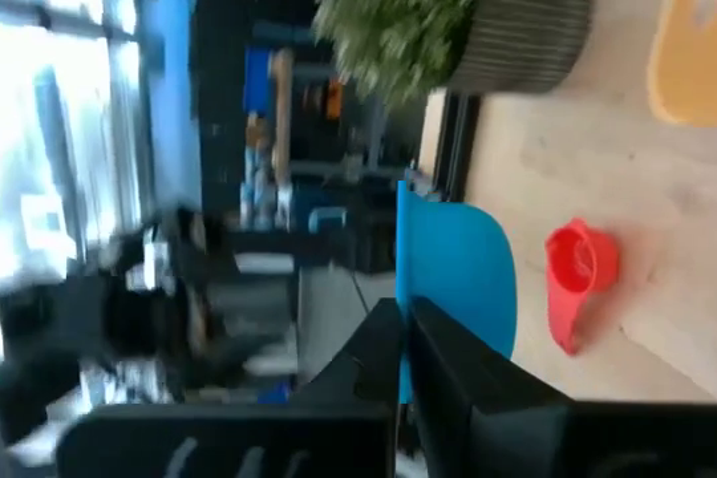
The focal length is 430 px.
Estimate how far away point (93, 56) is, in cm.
398.4
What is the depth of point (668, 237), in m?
0.305
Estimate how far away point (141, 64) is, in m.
4.246
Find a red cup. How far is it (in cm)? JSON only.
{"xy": [582, 250], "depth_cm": 36.5}
